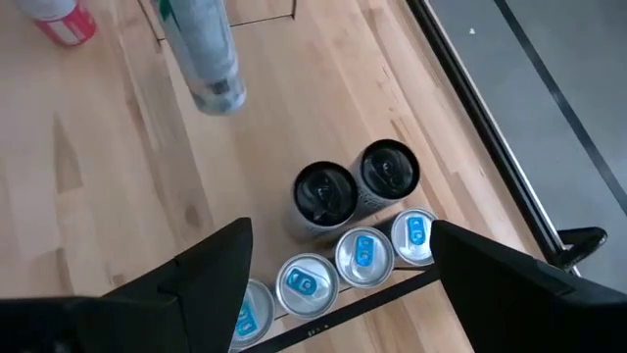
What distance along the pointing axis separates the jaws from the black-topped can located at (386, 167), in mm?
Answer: Roughly 166 mm.
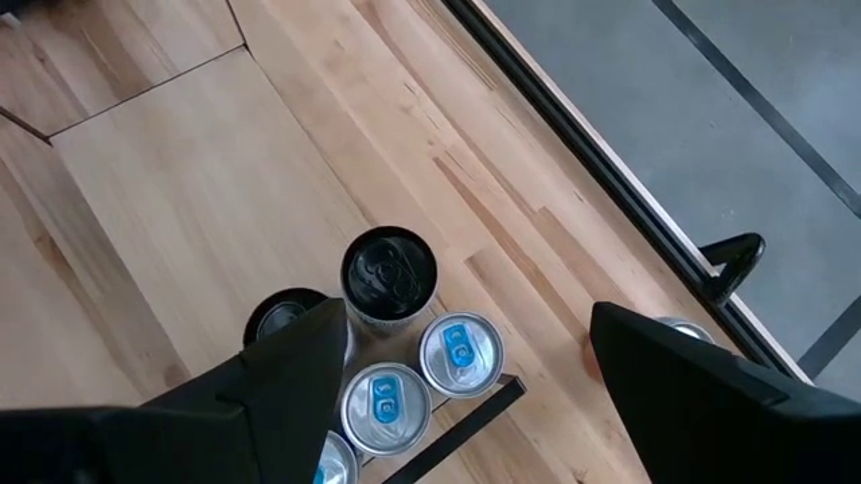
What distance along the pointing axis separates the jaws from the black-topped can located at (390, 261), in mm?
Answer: Roughly 135 mm.
